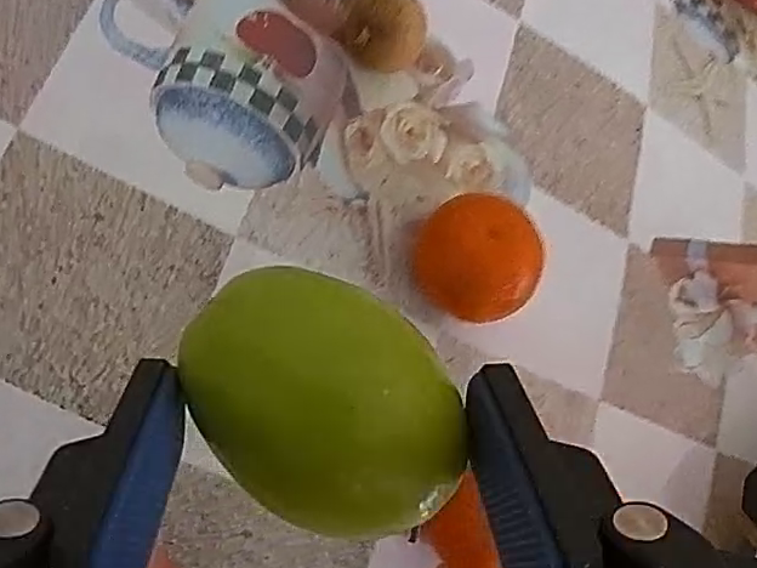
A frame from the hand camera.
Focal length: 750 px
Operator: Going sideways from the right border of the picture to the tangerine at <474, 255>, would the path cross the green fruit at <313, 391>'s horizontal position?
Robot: no
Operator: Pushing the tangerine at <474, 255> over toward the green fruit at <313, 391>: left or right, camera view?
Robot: left
